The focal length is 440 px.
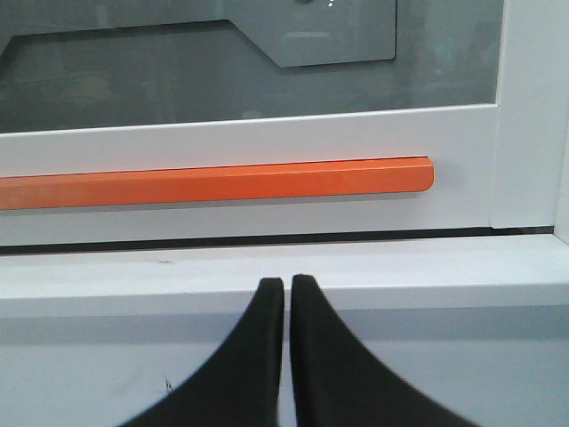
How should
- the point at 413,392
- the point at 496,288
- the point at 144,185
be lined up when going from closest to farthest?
the point at 413,392 → the point at 496,288 → the point at 144,185

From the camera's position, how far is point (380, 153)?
36.6 centimetres

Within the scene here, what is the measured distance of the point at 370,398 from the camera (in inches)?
2.50

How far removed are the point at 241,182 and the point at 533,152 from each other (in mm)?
234

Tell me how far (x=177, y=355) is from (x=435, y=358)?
0.703ft

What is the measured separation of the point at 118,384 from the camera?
0.39 m

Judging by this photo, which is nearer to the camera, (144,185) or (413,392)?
(413,392)

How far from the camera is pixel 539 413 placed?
0.38 metres

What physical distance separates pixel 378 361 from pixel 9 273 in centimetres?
38.9

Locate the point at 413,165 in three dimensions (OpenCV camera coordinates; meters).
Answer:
(0.098, -0.025, 0.347)

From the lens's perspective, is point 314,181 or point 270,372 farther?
point 314,181

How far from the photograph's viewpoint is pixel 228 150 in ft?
1.21

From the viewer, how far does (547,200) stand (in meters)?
0.37

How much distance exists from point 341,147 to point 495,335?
194 mm

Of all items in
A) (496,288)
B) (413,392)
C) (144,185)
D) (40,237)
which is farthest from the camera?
(40,237)

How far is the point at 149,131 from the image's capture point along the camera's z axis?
367 millimetres

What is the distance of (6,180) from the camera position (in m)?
0.38

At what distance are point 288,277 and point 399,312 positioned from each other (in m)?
0.09

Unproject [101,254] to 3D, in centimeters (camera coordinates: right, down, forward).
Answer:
(-16.5, 5.1, 39.3)

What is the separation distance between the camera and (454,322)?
35.3 cm

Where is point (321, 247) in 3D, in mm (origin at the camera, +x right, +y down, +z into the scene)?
(29, 44, 385)

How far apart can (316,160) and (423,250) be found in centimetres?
11.8
